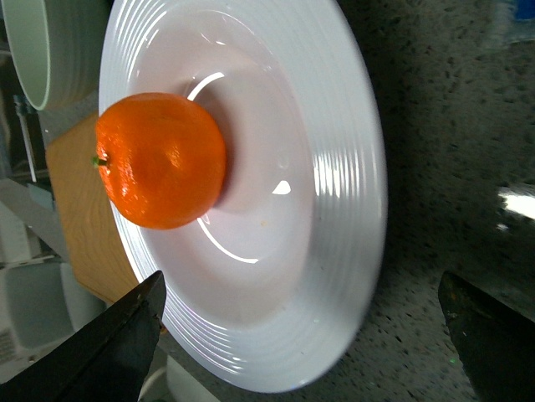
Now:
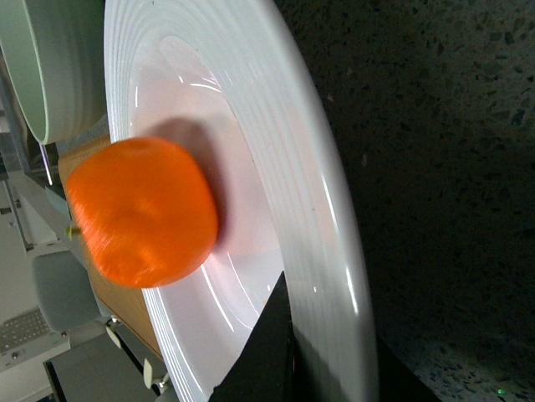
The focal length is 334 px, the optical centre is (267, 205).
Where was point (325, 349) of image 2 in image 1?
on the gripper
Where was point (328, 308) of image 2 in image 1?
on the gripper
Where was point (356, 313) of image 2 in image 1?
on the gripper
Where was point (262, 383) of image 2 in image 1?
on the gripper
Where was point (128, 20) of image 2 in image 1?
out of view
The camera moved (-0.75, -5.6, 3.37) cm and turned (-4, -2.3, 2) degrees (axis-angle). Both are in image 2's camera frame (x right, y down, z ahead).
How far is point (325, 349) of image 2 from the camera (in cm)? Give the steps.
Same point in image 1: it moves with the camera, so can't triangulate
Depth by eye ≈ 6.5 cm
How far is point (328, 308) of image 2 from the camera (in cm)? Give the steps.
Same point in image 1: it moves with the camera, so can't triangulate
Depth by eye ≈ 6.2 cm
